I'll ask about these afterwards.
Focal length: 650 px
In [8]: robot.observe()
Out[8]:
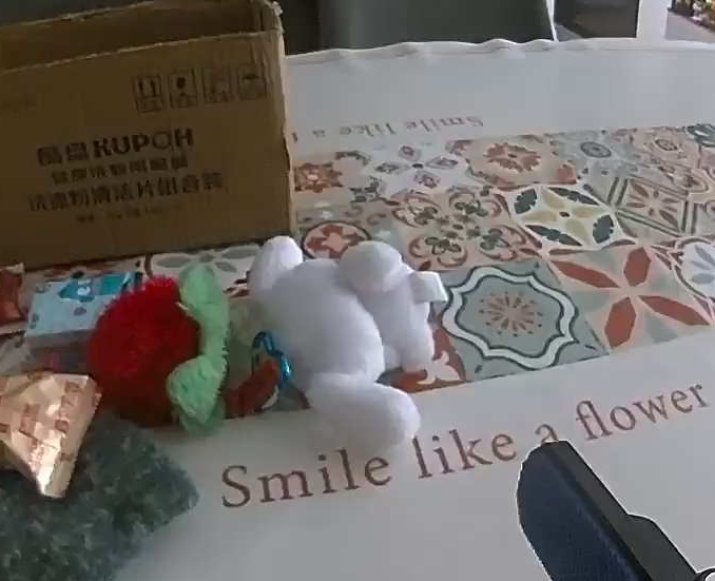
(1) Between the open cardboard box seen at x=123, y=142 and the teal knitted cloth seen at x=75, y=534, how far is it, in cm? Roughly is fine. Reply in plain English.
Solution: The teal knitted cloth seen at x=75, y=534 and the open cardboard box seen at x=123, y=142 sit about 24 centimeters from each other.
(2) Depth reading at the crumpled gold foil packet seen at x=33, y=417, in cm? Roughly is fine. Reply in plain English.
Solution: The crumpled gold foil packet seen at x=33, y=417 appears at a camera distance of 26 centimeters.
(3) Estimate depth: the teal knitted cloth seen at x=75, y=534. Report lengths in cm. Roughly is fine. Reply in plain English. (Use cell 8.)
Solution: The photo places the teal knitted cloth seen at x=75, y=534 at a depth of 23 centimeters.
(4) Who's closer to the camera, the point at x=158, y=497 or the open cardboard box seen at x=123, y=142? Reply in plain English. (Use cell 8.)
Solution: Of the point at x=158, y=497 and the open cardboard box seen at x=123, y=142, the shallower in depth is the point at x=158, y=497.
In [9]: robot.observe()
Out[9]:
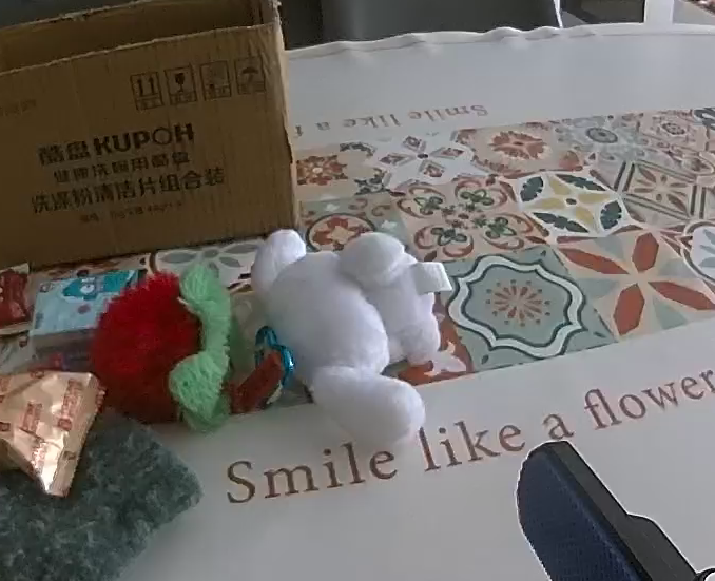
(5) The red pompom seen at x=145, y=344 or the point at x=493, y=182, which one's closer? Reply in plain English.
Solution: Between the point at x=493, y=182 and the red pompom seen at x=145, y=344, the one closer to the camera is the red pompom seen at x=145, y=344.
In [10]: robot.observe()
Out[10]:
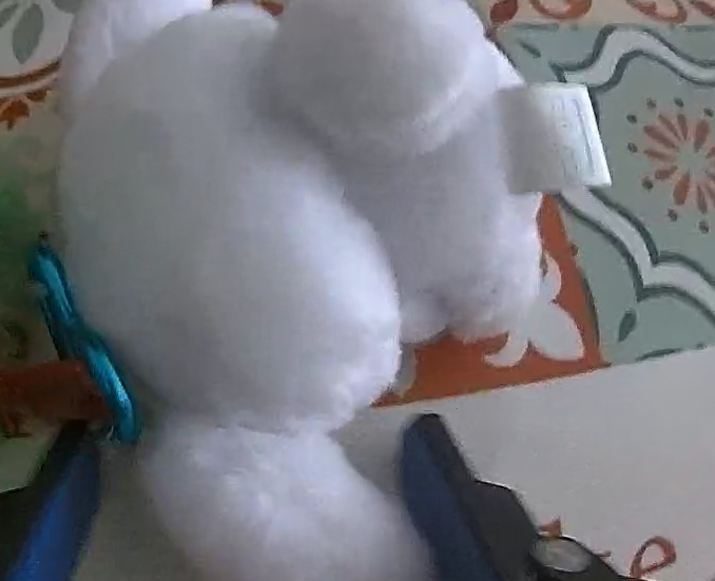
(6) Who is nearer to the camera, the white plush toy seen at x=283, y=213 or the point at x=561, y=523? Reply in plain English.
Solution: Between the white plush toy seen at x=283, y=213 and the point at x=561, y=523, the one that comes first in depth is the white plush toy seen at x=283, y=213.
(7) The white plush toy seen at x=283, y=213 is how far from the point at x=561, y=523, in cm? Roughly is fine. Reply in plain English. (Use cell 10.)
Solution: The point at x=561, y=523 and the white plush toy seen at x=283, y=213 sit about 9 centimeters from each other.
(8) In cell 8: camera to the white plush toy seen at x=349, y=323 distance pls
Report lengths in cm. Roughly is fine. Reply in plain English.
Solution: The estimated depth of the white plush toy seen at x=349, y=323 from the camera is 32 centimeters.
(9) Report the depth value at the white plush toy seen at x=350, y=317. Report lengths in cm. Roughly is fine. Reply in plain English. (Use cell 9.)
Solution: The estimated depth of the white plush toy seen at x=350, y=317 from the camera is 31 centimeters.
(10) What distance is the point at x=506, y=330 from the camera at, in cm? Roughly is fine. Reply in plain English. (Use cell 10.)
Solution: By my estimate, the point at x=506, y=330 is 14 centimeters from the camera.
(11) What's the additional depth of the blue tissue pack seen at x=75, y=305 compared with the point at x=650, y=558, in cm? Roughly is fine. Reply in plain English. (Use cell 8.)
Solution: The depth offset of the blue tissue pack seen at x=75, y=305 relative to the point at x=650, y=558 is 28 centimeters.
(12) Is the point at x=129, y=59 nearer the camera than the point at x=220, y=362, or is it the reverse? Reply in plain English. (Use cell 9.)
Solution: In the depth comparison of the point at x=129, y=59 and the point at x=220, y=362, the closer one is the point at x=220, y=362.
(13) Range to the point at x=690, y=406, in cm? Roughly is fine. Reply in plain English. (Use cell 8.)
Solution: The point at x=690, y=406 lies at roughly 33 centimeters from the camera.
